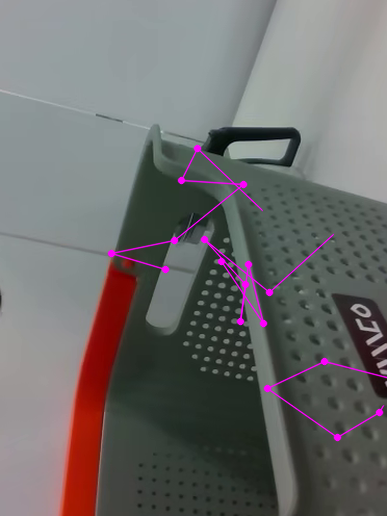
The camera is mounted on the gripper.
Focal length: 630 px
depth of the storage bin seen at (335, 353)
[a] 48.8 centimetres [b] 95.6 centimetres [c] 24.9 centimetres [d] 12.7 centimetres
c
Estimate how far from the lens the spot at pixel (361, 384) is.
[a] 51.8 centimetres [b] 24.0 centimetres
b
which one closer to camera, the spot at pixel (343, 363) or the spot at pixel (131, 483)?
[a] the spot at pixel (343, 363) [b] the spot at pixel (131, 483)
a
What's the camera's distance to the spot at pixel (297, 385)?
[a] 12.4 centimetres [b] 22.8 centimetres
b
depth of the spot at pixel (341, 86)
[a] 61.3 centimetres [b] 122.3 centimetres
a
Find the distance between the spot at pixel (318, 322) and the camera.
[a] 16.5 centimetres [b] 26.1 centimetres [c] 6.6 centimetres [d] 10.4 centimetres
b
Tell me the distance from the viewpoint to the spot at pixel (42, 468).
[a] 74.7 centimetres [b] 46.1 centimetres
b
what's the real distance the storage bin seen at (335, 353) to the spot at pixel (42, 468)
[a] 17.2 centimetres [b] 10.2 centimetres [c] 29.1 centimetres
c
